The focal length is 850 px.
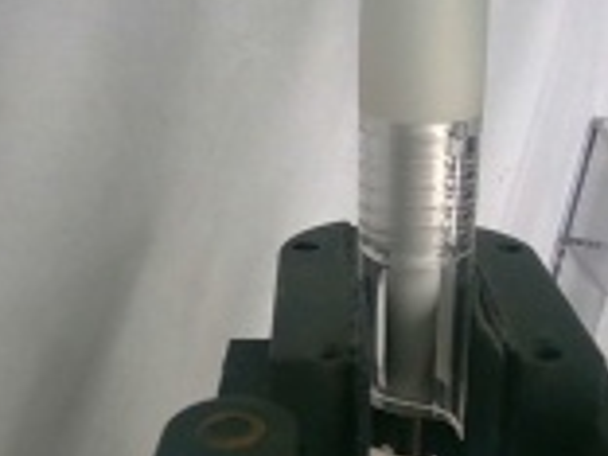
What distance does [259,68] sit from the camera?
0.14m

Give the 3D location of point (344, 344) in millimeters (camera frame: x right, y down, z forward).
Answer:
(4, 11, 80)

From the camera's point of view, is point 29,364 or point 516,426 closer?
point 516,426

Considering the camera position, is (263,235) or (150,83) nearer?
(150,83)

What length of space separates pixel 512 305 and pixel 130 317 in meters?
0.06

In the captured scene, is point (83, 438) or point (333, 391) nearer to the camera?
point (333, 391)

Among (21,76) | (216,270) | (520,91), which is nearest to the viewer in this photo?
(21,76)

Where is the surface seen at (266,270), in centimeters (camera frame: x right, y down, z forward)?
(-0.6, 0.7, 14.5)

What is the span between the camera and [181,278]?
12.8cm

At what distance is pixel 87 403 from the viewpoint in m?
0.12

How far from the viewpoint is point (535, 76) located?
223mm

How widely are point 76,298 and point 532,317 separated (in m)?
0.06

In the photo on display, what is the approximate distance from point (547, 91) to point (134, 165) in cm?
14.8

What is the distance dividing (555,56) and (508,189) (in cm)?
4.2

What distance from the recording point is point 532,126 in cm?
22.7

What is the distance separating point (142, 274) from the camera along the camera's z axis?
12.2 centimetres

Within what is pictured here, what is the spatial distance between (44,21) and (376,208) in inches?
1.83

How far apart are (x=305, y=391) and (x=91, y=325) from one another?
48 mm

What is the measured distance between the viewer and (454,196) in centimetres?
9.0

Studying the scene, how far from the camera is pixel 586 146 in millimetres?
260

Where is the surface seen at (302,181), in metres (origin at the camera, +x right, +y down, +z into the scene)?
(0.000, -0.008, 0.149)

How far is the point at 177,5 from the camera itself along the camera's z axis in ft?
0.39

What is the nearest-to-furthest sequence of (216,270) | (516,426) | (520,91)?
1. (516,426)
2. (216,270)
3. (520,91)
